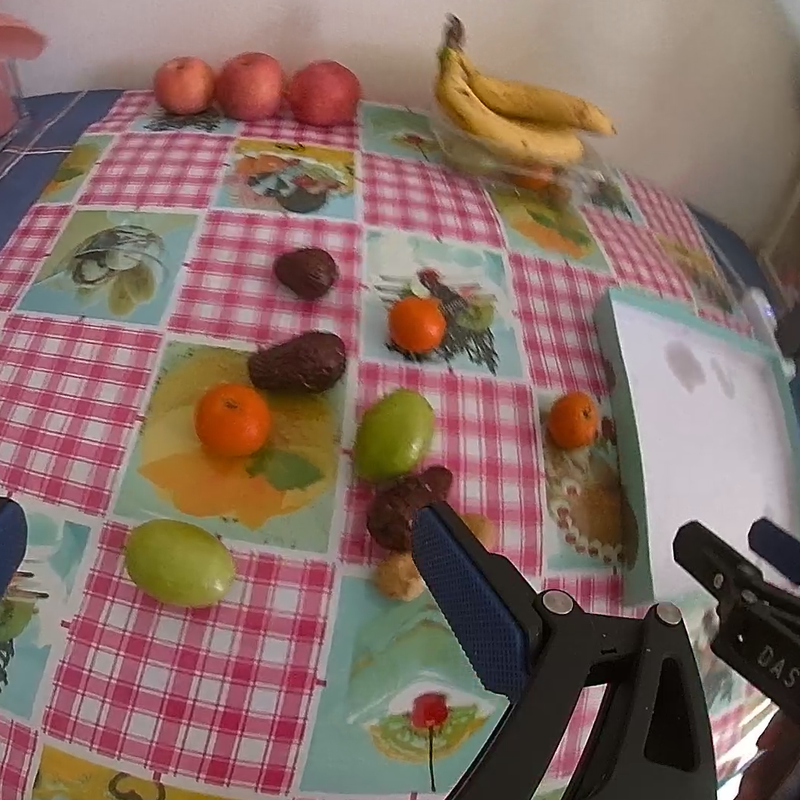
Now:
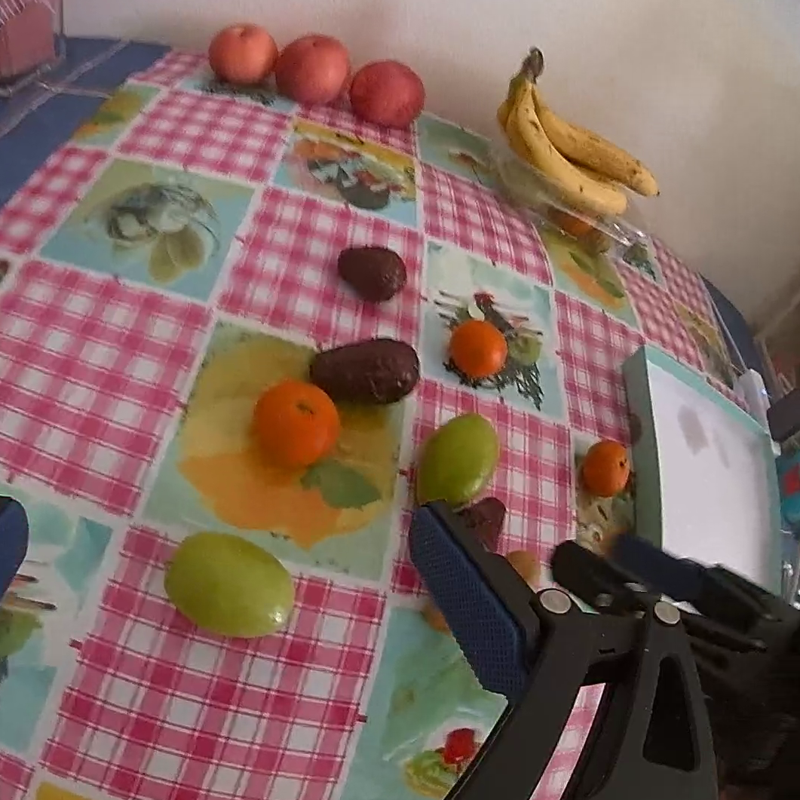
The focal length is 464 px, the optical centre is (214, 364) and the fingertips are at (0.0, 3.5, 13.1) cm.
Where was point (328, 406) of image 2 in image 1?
[256, 400]
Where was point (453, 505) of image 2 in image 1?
[392, 478]
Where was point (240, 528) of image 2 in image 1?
[195, 516]
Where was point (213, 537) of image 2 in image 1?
[157, 524]
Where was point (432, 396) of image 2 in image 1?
[374, 377]
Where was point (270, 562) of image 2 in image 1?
[210, 541]
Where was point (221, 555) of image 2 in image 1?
[162, 537]
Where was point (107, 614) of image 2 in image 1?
[89, 597]
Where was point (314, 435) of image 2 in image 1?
[243, 428]
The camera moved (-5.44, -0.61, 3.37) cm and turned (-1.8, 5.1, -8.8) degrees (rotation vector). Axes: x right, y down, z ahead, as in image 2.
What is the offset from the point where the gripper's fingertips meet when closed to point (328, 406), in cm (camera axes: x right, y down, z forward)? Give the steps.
In image 1: (256, 400)
Lens distortion: small
With the camera's turn undone = (256, 400) rotated by (1.8, -5.1, 8.8) degrees = (210, 388)
Disparity in x = 210 - 328 = -118 px
Pixels from centre = 210 - 214 = -4 px
Depth = (focal length × move right - pixels from centre × move ahead) / disparity = (464 × (-5.44) - (-4) × 3.37) / (-118) = (-2524.16 - (-13.48)) / (-118) = -2510.68 / (-118) = 21.3 cm
Right of the camera ≈ 5.4 cm
Down from the camera ≈ 1.9 cm
Offset = (right, down, depth) - fingertips = (5.4, 1.9, 21.3) - (0.0, 3.5, 13.1) = (5.4, -1.6, 8.2) cm
If I closed now, would that point be between the fingertips? no
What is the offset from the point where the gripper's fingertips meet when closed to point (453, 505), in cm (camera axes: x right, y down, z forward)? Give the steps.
In image 1: (392, 478)
Lens distortion: too large to triangulate
Depth by eye ≈ 19.6 cm
Right of the camera ≈ 11.6 cm
Down from the camera ≈ 6.8 cm
Offset = (right, down, depth) - fingertips = (11.6, 6.8, 19.6) - (0.0, 3.5, 13.1) = (11.6, 3.3, 6.5) cm
If I closed now, would that point be between the fingertips? no
